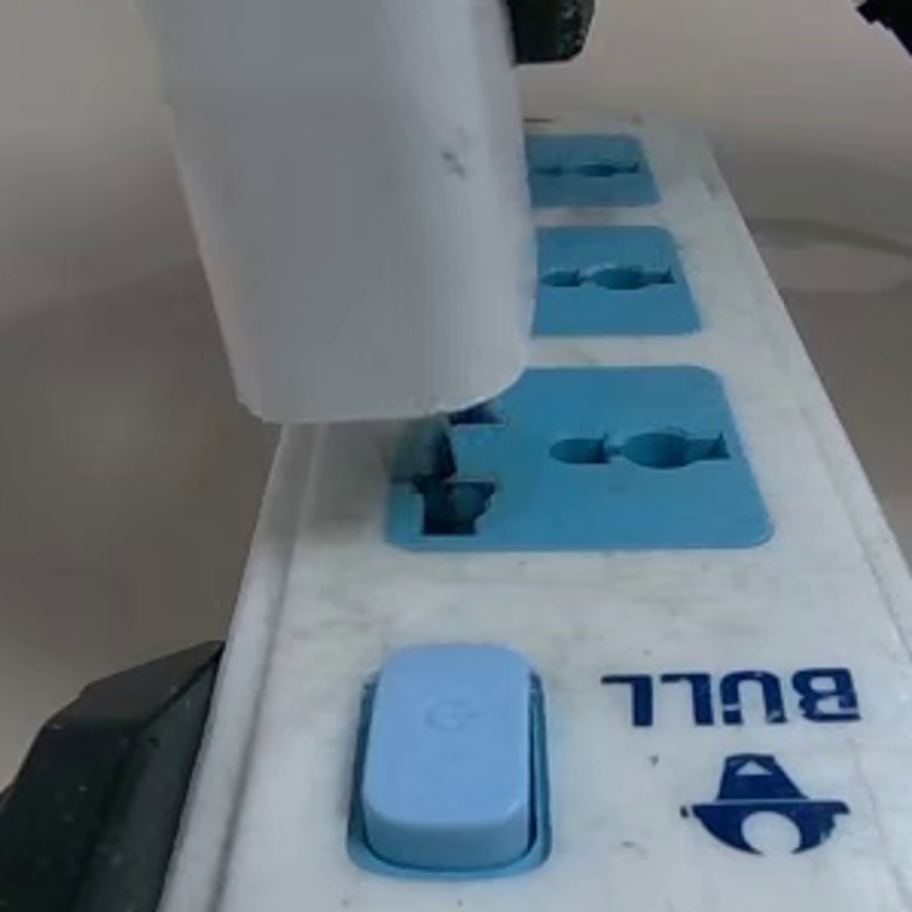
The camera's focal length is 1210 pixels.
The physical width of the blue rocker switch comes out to 1.2 centimeters.
